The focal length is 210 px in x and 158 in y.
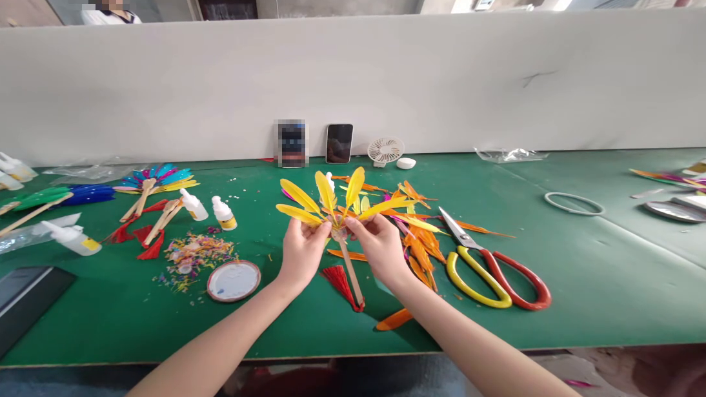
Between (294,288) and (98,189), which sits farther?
(98,189)

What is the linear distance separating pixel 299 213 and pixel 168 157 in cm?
59.1

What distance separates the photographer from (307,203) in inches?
11.63

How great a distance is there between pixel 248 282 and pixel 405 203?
14.78 inches

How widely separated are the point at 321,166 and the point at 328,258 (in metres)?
0.389

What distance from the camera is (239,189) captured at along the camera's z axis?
0.480 metres

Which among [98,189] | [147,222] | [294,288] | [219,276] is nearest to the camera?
[294,288]

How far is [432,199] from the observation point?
540 millimetres

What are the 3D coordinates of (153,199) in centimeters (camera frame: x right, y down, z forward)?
(-48.2, 0.4, 40.4)

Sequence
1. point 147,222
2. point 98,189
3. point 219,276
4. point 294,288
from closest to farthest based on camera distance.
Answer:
point 294,288 → point 219,276 → point 147,222 → point 98,189

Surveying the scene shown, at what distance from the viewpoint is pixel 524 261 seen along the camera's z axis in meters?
0.412

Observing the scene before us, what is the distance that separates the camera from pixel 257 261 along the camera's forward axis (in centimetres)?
31.4

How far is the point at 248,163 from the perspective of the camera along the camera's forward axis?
60.9 centimetres

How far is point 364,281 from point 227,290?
197mm

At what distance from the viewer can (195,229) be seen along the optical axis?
345 millimetres

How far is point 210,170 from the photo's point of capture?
54.5cm

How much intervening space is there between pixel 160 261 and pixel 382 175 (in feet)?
1.867

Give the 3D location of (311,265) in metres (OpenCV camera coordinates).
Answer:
(-0.049, 0.107, 0.247)

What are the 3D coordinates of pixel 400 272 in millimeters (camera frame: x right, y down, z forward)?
(50, 111, 258)

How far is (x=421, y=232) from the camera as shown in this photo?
1.377 ft

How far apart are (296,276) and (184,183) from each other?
479 mm

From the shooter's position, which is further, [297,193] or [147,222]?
[147,222]

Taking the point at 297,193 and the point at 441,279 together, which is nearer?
the point at 297,193
